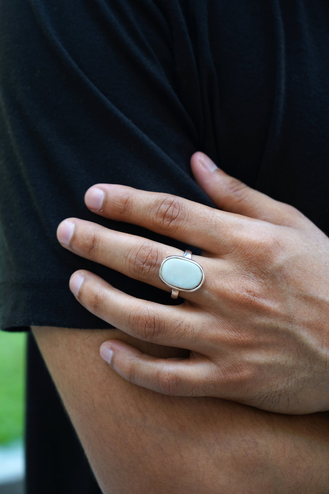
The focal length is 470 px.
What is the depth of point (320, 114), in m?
0.27
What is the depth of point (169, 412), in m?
0.24
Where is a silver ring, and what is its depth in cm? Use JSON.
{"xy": [181, 274], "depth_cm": 23.2}
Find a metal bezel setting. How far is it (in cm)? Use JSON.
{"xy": [187, 261], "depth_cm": 23.5}
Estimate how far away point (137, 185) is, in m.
0.25
